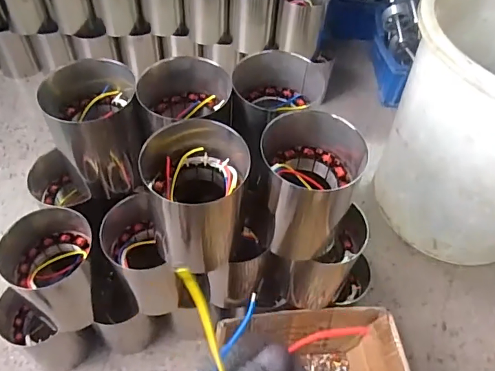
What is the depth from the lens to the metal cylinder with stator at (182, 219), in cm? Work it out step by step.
Edge pixels: (194, 118), (194, 274)
Actual size across the line of sight ≈ 20.0 cm
Apparent size = 274 - 118 = 156 px
Focal length ≈ 440 px
Depth = focal length × actual size / apparent size = 440 × 20.0 / 156 = 56.4 cm
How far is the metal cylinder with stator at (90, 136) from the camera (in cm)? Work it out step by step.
Edge pixels: (96, 58), (96, 198)
Actual size across the line of sight ≈ 19.7 cm
Apparent size = 198 - 58 = 140 px
Depth = focal length × actual size / apparent size = 440 × 19.7 / 140 = 61.9 cm
